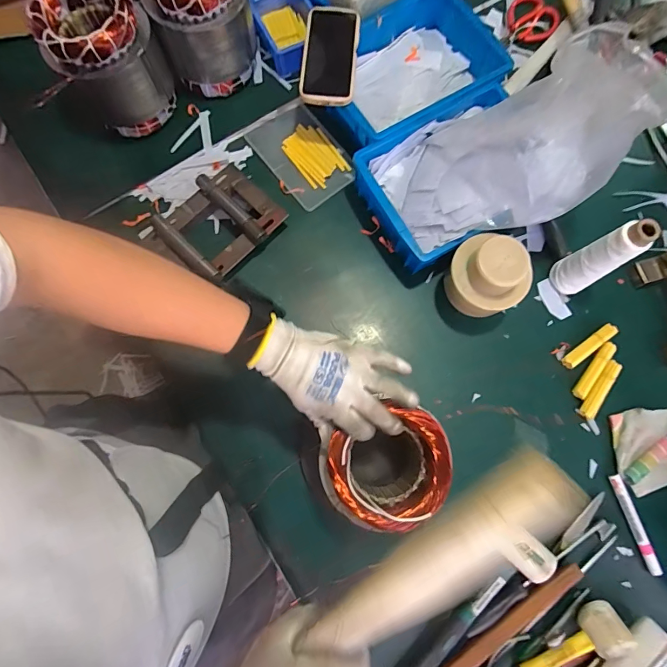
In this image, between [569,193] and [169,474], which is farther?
[569,193]

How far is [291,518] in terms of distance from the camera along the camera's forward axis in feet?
1.839

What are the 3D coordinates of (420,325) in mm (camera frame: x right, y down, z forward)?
(142, -12, 650)

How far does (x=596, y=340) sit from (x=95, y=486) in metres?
0.679

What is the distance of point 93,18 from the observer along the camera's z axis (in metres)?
0.608

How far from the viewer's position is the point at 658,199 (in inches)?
27.30

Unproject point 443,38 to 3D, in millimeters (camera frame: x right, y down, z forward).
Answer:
(193, -517, 708)

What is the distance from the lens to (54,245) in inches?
11.42

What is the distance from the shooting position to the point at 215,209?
660 millimetres

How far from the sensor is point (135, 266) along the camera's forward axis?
1.059ft

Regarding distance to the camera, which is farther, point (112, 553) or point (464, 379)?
point (464, 379)

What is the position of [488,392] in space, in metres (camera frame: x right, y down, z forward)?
(0.243, 0.093, 0.617)

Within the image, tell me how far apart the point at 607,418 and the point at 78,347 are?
1561 mm

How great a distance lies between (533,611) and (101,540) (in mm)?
566

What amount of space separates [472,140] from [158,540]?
63.0cm

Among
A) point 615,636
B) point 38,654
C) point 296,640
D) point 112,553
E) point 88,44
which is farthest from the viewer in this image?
point 88,44

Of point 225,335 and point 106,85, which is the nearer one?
point 225,335

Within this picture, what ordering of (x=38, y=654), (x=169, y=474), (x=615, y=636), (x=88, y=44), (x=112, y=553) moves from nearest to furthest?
(x=38, y=654)
(x=112, y=553)
(x=169, y=474)
(x=615, y=636)
(x=88, y=44)

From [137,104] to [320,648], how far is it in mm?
754

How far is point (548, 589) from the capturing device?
1.762ft

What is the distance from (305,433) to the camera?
1.937 ft

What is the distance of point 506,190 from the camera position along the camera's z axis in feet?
1.838

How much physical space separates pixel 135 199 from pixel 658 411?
90.5cm
